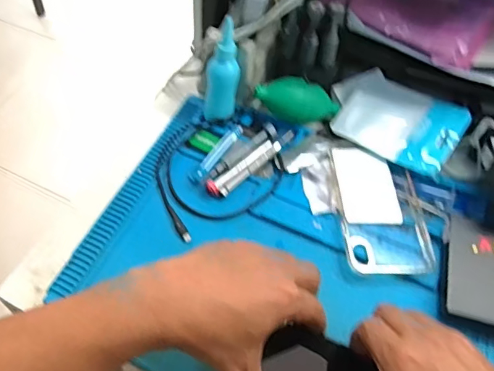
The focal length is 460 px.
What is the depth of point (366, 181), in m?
0.475
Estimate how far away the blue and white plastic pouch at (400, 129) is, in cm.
50.1
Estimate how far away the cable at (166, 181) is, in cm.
50.9
